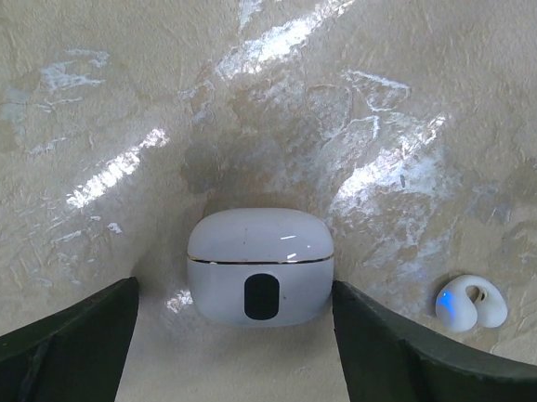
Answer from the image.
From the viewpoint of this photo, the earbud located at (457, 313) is 14.3cm away.
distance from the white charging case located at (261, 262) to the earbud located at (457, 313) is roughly 8.4cm
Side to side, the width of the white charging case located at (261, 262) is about 5.1cm.
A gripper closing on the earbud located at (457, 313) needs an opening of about 2.7cm.
